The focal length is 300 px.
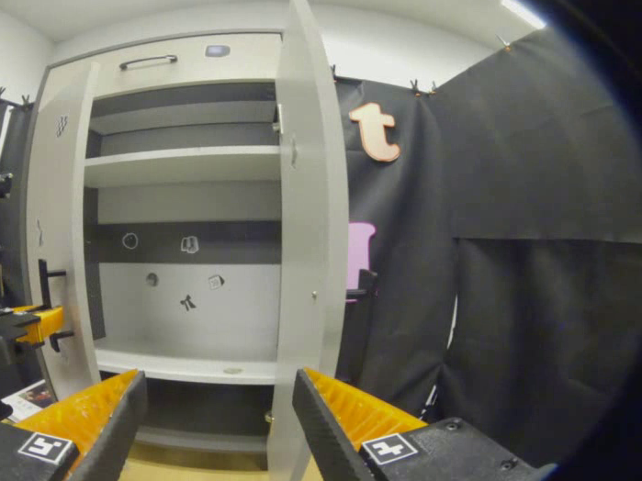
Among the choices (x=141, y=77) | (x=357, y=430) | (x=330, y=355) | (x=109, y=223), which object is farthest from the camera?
(x=109, y=223)

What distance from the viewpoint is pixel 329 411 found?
0.323ft

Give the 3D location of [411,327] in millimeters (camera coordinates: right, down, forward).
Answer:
(224, 216, 642)

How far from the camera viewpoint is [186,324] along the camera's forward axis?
527 mm

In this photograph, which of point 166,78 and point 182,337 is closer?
point 166,78

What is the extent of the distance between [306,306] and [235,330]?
41.1cm

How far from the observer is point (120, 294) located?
0.49 meters

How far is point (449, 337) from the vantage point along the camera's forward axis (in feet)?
2.22

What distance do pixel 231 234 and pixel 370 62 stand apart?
634 mm

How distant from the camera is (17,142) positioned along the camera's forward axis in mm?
379

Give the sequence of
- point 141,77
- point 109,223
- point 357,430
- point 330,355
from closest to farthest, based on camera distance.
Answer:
point 357,430 → point 330,355 → point 141,77 → point 109,223

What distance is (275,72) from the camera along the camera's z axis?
1.105 ft

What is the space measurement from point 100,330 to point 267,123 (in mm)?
606

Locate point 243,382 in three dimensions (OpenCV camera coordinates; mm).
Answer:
(-96, 229, 361)

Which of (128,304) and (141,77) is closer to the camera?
(141,77)

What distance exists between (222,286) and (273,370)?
0.741 ft

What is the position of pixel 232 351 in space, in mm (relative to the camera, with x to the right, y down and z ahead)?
(-158, 242, 506)

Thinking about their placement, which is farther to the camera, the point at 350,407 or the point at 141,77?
the point at 141,77

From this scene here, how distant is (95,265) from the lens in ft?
1.50

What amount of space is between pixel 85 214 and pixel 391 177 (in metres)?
0.64

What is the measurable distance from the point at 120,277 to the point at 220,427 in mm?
401

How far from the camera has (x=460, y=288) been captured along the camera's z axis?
66.3cm

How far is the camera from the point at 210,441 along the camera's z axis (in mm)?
377
